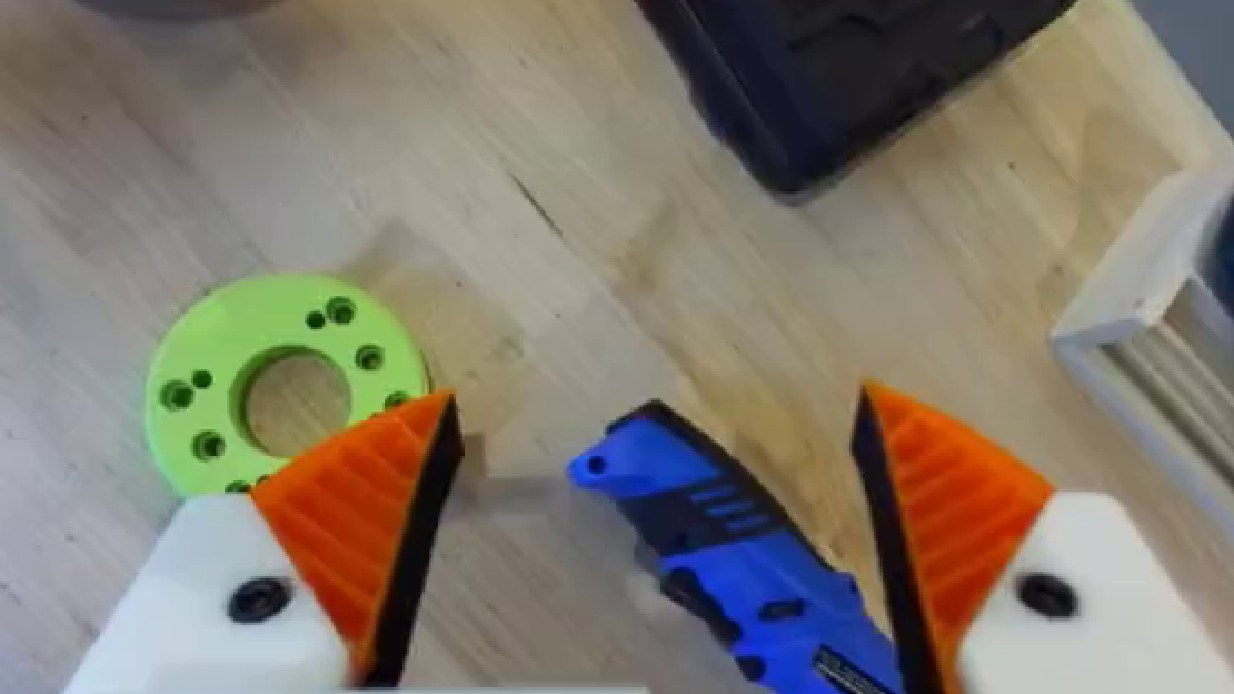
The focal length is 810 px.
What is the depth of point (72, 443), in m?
0.270
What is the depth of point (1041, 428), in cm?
37.0
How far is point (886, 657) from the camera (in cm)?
29.0
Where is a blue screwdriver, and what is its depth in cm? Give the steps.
Pixel: (757, 581)
Opposite edges: (727, 647), (819, 556)
Span in the image = √((819 − 727)² + (647 − 556)²) = 129 px
Physical span ≈ 4.6 cm
Depth = focal length × physical span ÷ span in the image = 810 × 4.6 ÷ 129 = 28.9 cm
